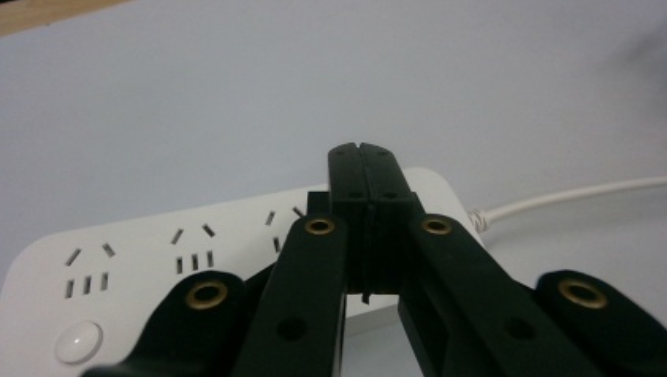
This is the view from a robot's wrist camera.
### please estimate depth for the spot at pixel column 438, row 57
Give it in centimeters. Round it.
~31 centimeters.

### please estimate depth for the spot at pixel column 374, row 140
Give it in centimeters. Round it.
~24 centimeters.

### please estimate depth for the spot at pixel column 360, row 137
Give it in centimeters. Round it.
~24 centimeters.

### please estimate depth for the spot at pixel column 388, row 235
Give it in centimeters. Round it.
~9 centimeters.

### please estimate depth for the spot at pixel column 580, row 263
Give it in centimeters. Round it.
~19 centimeters.

